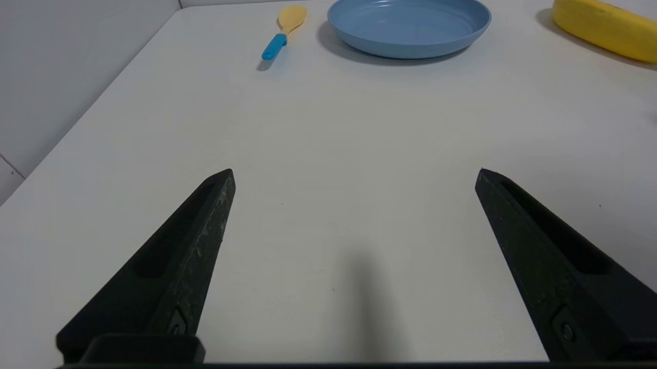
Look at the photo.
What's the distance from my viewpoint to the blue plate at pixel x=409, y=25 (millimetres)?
436 mm.

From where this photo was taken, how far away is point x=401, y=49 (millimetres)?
349 mm.

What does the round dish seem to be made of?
It seems to be made of plastic.

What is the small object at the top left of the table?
A small spoon-like utensil.

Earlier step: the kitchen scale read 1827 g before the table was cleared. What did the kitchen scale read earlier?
The kitchen scale read 1827 g.

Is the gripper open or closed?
The gripper is open, with its two jaws apart.

